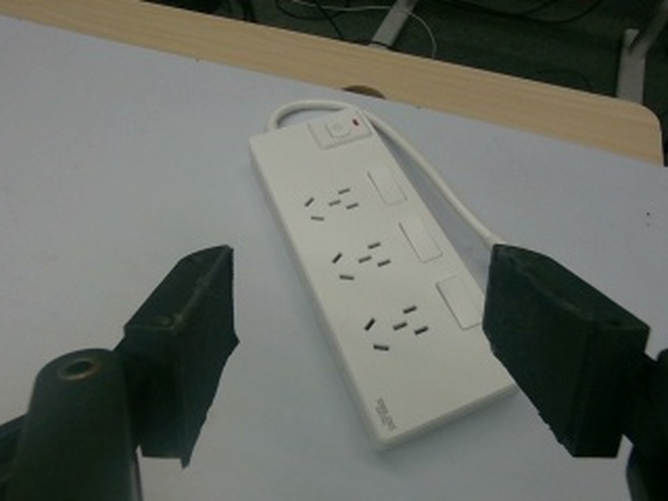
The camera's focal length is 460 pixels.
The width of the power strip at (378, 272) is 83mm.
